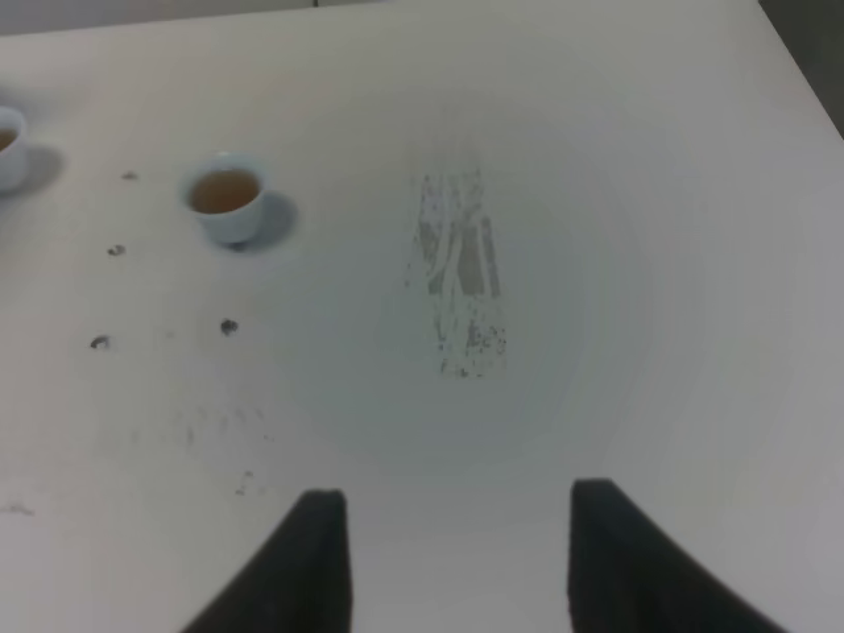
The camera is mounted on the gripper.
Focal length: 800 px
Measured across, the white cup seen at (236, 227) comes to 50 millimetres.
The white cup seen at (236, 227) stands 38 millimetres high.
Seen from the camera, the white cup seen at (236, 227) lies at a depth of 496 millimetres.
